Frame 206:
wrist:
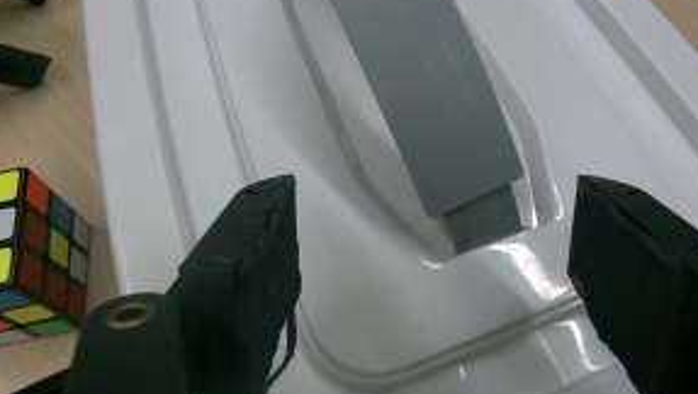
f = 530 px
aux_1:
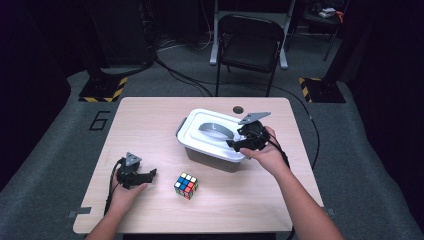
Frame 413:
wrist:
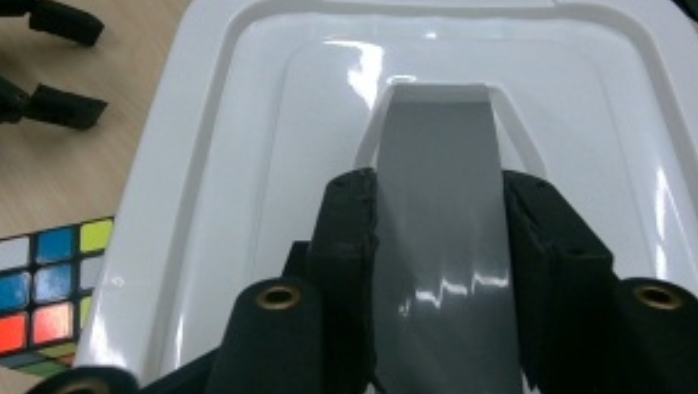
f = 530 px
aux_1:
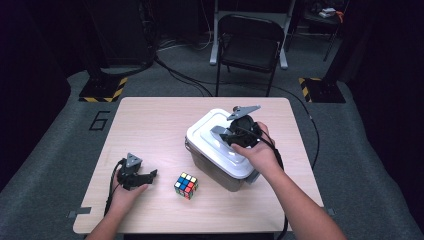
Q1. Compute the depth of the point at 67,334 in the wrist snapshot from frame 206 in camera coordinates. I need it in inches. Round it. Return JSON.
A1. {"estimate_in": 10}

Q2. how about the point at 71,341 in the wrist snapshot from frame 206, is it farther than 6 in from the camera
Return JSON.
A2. {"estimate": true}

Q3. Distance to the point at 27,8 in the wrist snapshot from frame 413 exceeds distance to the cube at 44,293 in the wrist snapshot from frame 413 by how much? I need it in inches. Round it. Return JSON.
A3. {"estimate_in": 4}

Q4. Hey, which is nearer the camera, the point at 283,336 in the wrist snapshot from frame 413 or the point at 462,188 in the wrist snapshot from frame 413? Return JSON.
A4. {"estimate": "point at 283,336 in the wrist snapshot from frame 413"}

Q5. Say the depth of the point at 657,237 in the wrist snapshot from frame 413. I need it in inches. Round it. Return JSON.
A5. {"estimate_in": 7}

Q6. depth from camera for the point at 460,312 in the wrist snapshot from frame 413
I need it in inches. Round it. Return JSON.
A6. {"estimate_in": 3}

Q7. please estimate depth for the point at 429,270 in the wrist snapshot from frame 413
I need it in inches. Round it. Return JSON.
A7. {"estimate_in": 3}

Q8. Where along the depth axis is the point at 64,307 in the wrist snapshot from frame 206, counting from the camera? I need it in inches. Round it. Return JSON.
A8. {"estimate_in": 10}

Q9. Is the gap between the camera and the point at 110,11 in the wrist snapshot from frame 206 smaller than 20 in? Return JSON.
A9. {"estimate": true}

